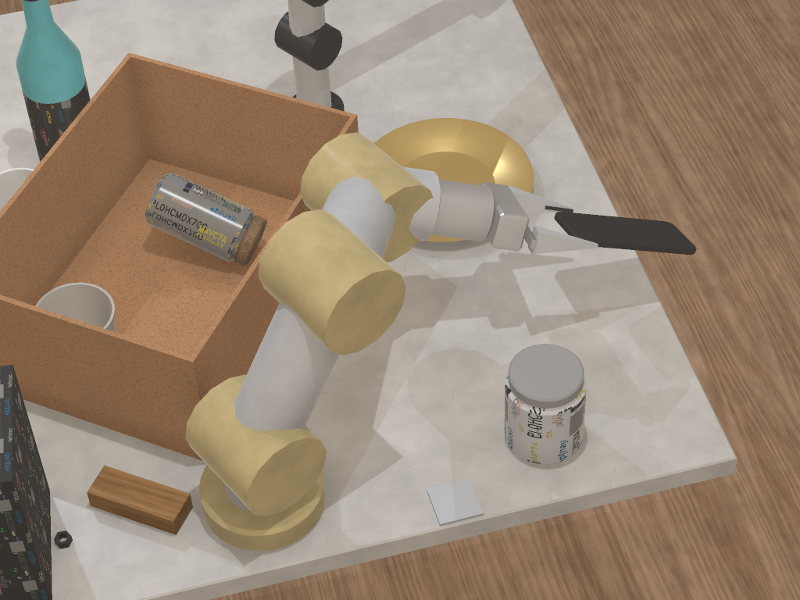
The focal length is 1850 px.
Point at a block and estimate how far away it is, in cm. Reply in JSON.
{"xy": [140, 499], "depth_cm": 193.7}
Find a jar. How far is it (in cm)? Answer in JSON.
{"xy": [205, 219], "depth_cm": 214.1}
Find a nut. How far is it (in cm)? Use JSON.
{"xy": [61, 536], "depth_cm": 193.5}
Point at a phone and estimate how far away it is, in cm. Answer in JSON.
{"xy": [626, 233], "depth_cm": 206.8}
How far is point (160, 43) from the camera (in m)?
2.476
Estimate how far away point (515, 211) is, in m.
1.998
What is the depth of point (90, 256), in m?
2.209
